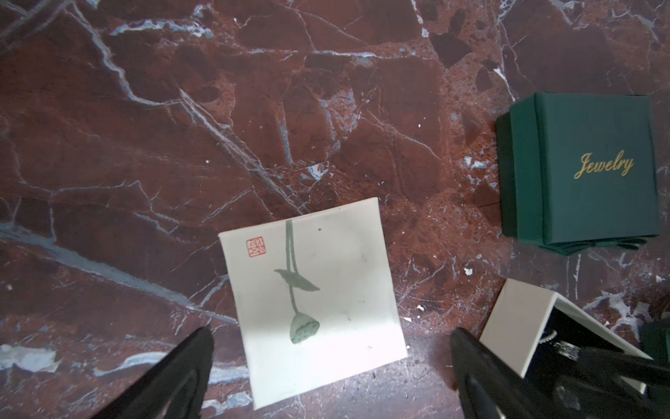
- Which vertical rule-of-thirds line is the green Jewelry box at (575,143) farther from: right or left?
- left
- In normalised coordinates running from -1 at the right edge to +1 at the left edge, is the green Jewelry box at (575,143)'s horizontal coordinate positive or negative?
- negative
